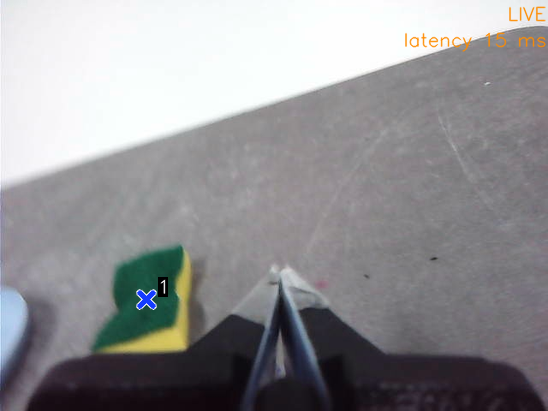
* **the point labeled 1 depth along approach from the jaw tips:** 14.8 cm
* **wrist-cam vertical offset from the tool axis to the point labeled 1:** 11.1 cm down
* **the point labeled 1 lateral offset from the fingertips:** 10.7 cm to the left
